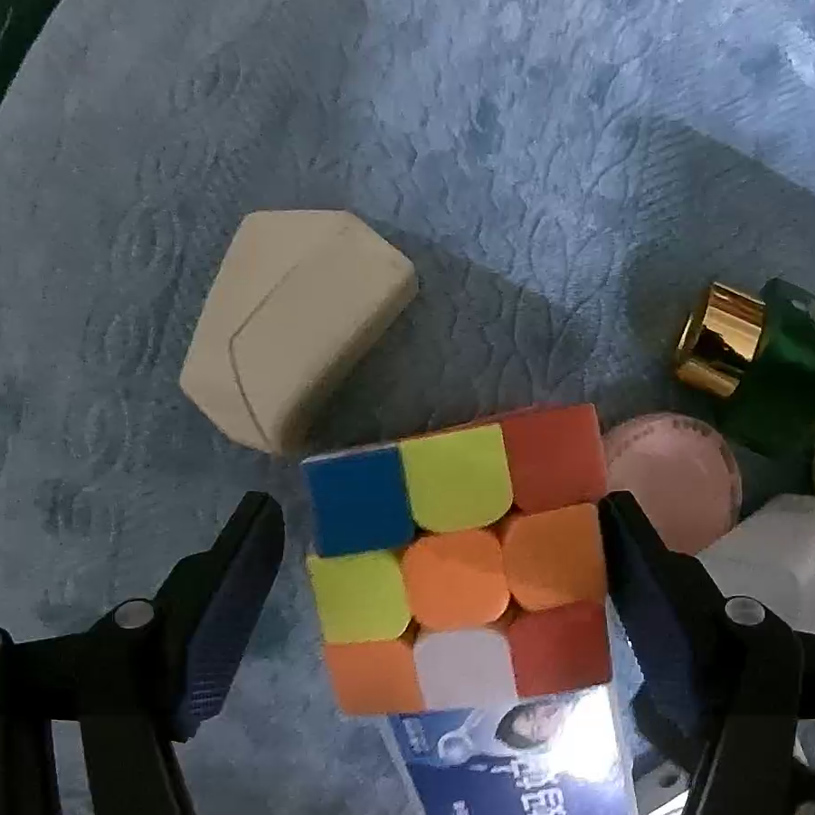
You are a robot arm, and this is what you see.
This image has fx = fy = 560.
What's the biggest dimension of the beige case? ~5.9 cm
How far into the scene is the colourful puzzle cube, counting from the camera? ~9.3 cm
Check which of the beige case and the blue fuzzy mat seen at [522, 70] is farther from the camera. The blue fuzzy mat
